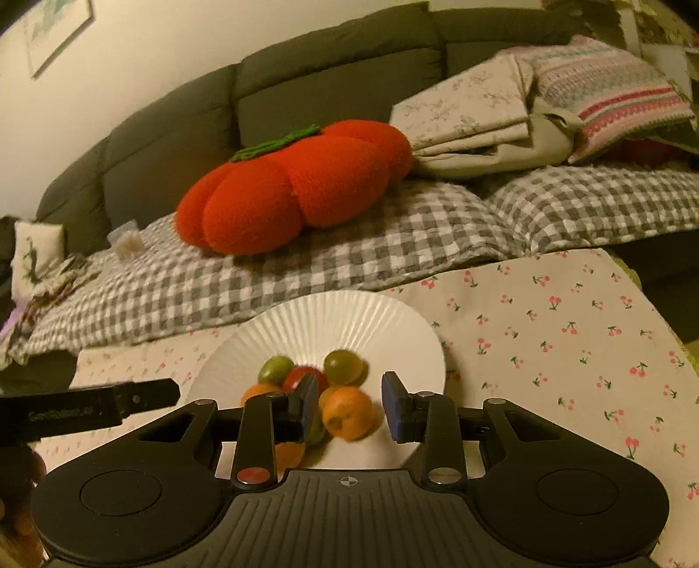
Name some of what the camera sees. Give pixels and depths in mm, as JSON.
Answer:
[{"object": "cherry-print cloth", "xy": [569, 331], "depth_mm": 235}, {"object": "orange pumpkin cushion", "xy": [296, 183], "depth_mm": 344}, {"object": "white ribbed plate", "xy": [340, 318], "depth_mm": 298}]

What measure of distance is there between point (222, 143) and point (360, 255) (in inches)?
27.25

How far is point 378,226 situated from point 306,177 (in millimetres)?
105

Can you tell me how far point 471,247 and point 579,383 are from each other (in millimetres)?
178

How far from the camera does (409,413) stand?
9.6cm

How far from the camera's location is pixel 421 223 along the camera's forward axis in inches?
14.83

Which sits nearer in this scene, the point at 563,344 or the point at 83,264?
the point at 563,344

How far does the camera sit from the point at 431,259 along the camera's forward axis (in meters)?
0.34

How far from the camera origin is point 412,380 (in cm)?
22.0

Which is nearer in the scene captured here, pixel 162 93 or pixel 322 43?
pixel 322 43

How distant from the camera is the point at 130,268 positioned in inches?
19.82

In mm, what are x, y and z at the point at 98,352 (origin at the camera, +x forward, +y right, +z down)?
(419, -418, 83)

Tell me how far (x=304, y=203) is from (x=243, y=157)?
152 millimetres

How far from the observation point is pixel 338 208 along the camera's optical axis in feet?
1.17

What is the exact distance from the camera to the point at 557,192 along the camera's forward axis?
13.55 inches

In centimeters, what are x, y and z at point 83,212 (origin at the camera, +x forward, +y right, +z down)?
(87.4, -99.2, -33.5)

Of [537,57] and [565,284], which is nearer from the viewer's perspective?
[565,284]

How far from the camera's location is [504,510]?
0.144 ft
